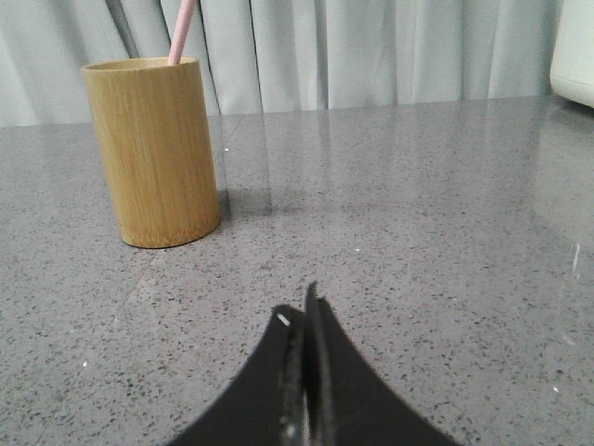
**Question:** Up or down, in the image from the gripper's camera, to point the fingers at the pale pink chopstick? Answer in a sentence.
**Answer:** The gripper, to aim squarely at the pale pink chopstick, must move in the image up.

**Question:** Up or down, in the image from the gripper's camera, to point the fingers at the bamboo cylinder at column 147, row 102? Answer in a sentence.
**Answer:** The gripper, to aim squarely at the bamboo cylinder, must move in the image up.

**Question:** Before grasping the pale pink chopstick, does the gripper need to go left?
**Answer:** Yes.

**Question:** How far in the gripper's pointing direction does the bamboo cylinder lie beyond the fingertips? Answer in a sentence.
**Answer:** Counting only the direction the gripper points, the bamboo cylinder is ahead of the jaw tips by 21 cm.

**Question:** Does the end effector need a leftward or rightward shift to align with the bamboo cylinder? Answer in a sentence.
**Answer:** In this image, the bamboo cylinder sits on the gripper's left.

